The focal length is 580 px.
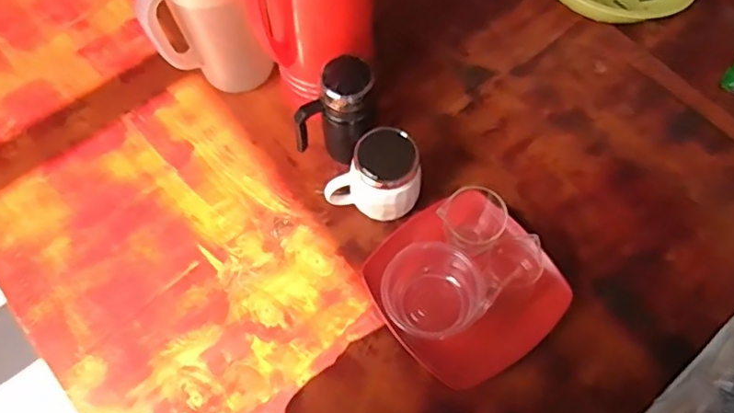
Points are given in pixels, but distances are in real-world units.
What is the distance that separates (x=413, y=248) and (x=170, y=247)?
319 millimetres

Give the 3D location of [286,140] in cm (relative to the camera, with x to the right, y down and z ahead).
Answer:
(-11.3, -9.2, 80.4)

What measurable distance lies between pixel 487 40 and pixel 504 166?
211 mm

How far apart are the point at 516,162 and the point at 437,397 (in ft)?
1.096

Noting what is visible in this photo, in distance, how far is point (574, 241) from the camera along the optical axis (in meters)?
0.740

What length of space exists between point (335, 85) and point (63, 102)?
17.77 inches

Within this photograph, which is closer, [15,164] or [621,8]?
[15,164]

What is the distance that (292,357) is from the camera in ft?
2.273

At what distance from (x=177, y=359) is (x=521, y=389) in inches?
16.07

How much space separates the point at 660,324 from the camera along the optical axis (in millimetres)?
694

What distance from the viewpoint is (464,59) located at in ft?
2.835

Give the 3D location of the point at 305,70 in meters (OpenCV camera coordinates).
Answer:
(-0.082, -0.180, 0.765)

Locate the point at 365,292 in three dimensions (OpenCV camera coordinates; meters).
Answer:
(-0.003, 0.107, 0.720)

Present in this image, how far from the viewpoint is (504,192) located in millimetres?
777

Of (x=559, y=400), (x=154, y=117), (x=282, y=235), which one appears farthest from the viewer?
(x=154, y=117)

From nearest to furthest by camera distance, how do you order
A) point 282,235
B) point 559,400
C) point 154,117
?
point 559,400
point 282,235
point 154,117

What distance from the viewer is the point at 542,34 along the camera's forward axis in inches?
34.66

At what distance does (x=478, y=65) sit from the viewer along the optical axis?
0.857 metres

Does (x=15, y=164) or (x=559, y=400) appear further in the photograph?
(x=15, y=164)

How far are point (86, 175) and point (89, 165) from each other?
0.051 feet

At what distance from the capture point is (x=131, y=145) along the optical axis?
2.656ft

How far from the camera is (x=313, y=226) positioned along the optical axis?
759 mm

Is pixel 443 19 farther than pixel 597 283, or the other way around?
pixel 443 19
